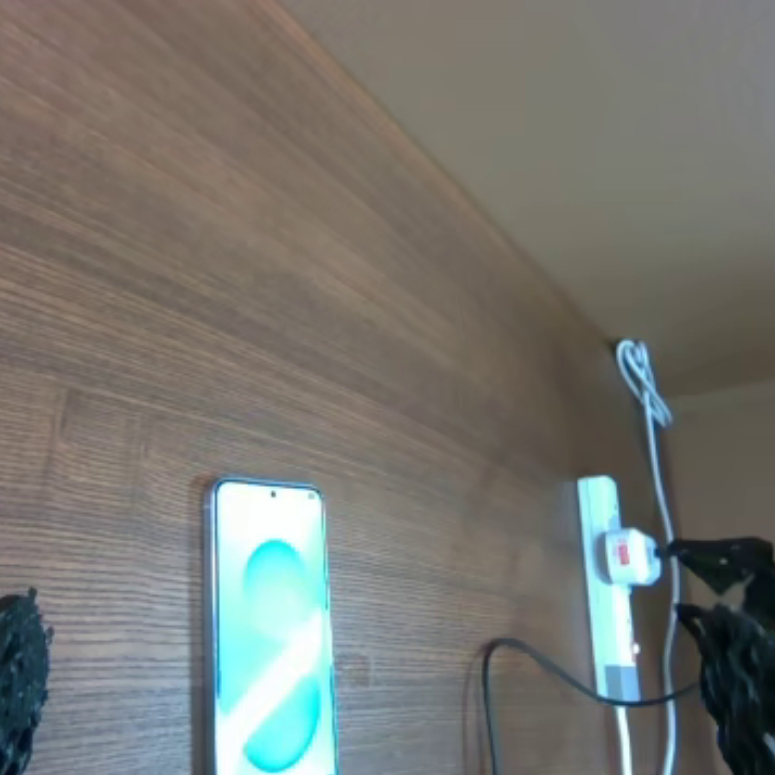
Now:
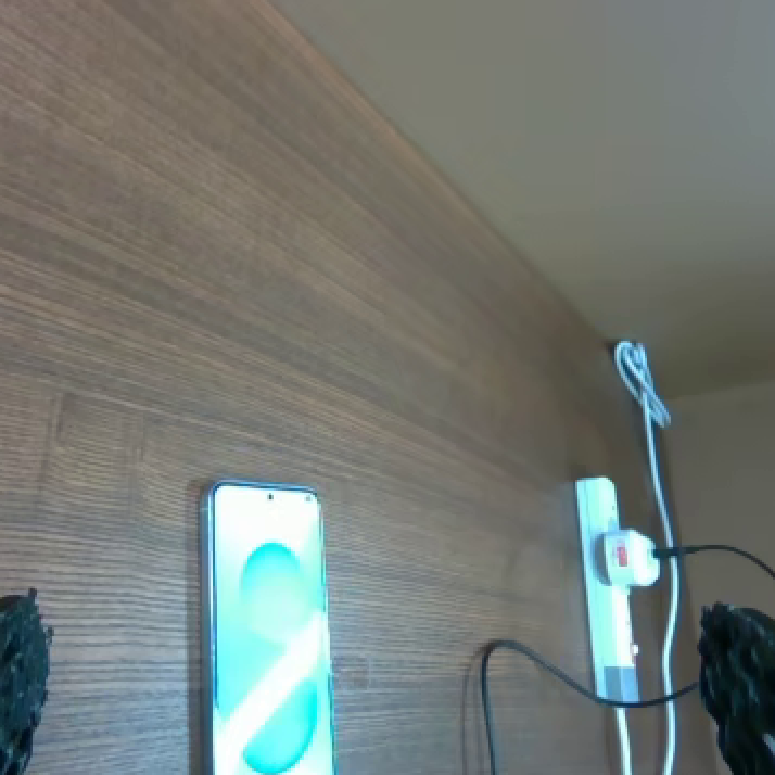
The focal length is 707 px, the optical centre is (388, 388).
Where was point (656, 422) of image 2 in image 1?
[657, 420]
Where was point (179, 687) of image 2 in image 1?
[181, 684]
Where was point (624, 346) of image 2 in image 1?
[625, 344]
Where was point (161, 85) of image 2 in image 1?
[165, 81]
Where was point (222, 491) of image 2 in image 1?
[225, 488]
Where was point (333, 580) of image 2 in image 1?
[335, 578]
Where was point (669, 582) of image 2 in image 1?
[670, 581]
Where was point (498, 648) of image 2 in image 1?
[499, 646]
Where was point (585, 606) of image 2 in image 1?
[586, 605]
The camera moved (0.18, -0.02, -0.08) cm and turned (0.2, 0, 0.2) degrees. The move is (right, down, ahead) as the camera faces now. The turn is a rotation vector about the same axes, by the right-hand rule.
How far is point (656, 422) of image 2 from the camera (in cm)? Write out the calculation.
In image 1: (657, 420)
Lens distortion: small
Without the rotation = (657, 420) rotated by (-0.2, 0, -0.2) degrees = (657, 422)
Parallax in x = 657 - 656 = 1 px, too small to triangulate
Depth by eye ≈ 100.0 cm
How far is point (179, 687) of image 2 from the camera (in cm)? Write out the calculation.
In image 1: (181, 684)
Lens distortion: small
Without the rotation = (181, 684) rotated by (-0.2, 0, -0.2) degrees = (182, 688)
Parallax in x = 182 - 179 = 3 px, too small to triangulate
Depth by eye ≈ 26.7 cm
